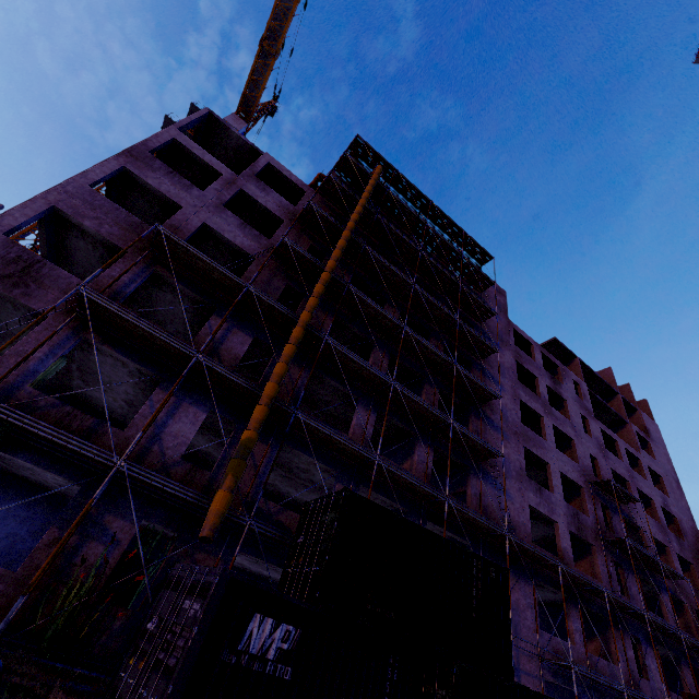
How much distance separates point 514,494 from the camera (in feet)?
69.3

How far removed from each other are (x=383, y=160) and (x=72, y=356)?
25.6 m

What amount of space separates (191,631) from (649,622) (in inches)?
1133

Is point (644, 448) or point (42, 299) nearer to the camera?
point (42, 299)

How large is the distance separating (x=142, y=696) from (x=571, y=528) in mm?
25467

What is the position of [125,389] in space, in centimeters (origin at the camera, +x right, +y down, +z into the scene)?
(-986, 175, 1535)

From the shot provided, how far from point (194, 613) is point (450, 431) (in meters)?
13.9

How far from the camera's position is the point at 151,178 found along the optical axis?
54.0ft

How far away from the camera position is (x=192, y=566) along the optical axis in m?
7.29

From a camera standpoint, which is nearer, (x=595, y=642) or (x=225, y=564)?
(x=225, y=564)

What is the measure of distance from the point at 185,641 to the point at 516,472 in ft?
69.6

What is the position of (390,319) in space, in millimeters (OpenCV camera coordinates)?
(2281, -1673, 19469)

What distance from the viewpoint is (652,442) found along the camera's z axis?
1532 inches

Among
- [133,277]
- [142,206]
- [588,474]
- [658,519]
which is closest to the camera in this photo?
[133,277]

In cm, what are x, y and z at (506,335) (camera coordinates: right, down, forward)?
(1358, -118, 3028)

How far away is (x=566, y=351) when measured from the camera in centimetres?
3791

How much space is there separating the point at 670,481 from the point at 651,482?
541 cm

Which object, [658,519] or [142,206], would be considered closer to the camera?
[142,206]

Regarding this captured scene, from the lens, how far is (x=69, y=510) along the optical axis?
31.9 ft

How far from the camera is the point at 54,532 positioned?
30.7 ft

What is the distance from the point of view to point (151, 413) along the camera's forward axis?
11961mm

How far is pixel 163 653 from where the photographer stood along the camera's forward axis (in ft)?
20.1

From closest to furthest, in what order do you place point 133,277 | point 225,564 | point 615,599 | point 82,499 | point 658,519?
point 82,499 < point 225,564 < point 133,277 < point 615,599 < point 658,519
